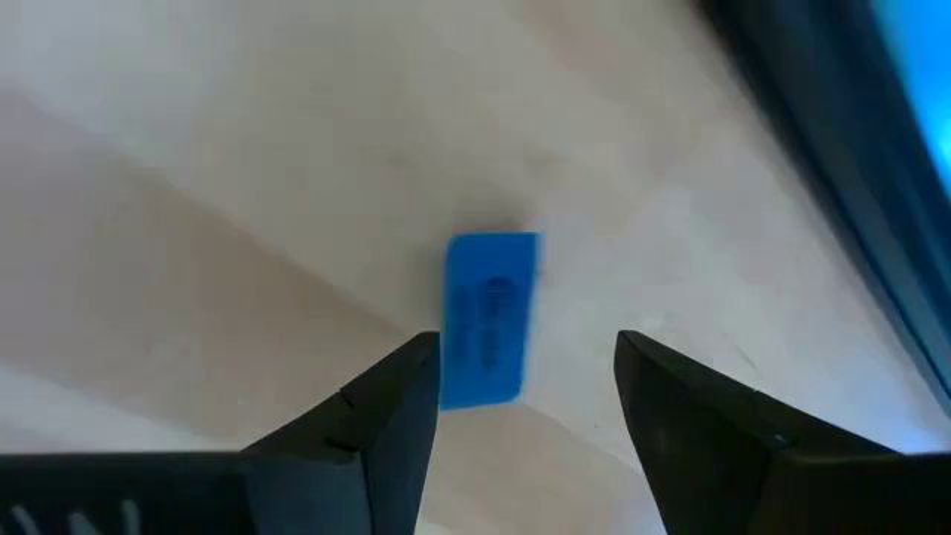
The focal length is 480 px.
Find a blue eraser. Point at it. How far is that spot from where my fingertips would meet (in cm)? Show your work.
Where the fingertips would meet: at (524, 355), depth ≈ 11.0 cm
Blue eraser: at (491, 259), depth ≈ 10.9 cm
Ahead = object depth − fingertip depth = 10.9 − 11.0 = -0.1 cm
Right of the fingertips ≈ -0.8 cm
Down from the fingertips ≈ -2.2 cm
Total distance = √(ahead² + right² + down²) = √((-0.1)² + (-0.8)² + (-2.2)²) = 2.3 cm
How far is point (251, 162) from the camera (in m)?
0.091
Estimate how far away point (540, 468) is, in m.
0.149
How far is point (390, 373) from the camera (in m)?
0.082
